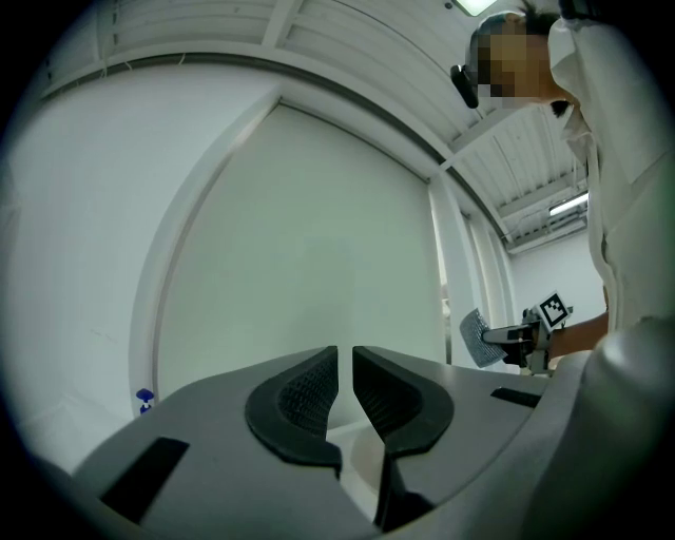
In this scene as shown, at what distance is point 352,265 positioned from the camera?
2.189 ft

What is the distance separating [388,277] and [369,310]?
0.202 metres

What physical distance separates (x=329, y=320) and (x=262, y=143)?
87.5 centimetres

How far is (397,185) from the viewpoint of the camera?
3.505 feet

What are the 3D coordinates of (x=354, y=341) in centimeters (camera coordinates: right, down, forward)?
(5.6, 27.6, 57.5)

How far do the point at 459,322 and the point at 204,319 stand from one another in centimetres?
138.6

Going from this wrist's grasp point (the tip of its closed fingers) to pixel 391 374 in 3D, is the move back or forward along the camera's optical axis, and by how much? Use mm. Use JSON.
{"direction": "back", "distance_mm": 44}

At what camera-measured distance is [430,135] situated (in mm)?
1047

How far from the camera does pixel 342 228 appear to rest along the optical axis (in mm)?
697

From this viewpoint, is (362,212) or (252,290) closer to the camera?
(252,290)

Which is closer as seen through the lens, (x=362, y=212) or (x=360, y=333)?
(x=360, y=333)

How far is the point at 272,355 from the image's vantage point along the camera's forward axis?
43.1cm

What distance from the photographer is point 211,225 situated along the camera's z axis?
434 millimetres

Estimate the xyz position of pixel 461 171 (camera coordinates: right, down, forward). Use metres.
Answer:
(1.287, -1.041, 1.291)

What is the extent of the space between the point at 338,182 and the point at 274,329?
74.2cm

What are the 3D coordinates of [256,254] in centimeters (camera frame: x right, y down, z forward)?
(-27.7, -4.8, 49.1)

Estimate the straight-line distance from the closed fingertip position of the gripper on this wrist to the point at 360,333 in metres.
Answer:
0.528

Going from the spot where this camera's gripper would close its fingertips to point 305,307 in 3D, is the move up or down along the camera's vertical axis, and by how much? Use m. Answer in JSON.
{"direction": "down", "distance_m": 0.077}

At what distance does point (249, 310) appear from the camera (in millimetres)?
436

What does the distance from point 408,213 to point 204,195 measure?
44.54 inches

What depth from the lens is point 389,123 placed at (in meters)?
1.032

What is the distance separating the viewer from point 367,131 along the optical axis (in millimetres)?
1023

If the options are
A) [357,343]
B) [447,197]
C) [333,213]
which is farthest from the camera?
[447,197]

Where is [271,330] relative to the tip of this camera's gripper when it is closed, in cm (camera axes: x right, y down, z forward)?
(-22.0, 13.7, 34.2)

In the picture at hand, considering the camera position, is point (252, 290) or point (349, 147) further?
point (349, 147)

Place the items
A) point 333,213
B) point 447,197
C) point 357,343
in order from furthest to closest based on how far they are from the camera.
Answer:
1. point 447,197
2. point 333,213
3. point 357,343

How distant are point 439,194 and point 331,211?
4.010ft
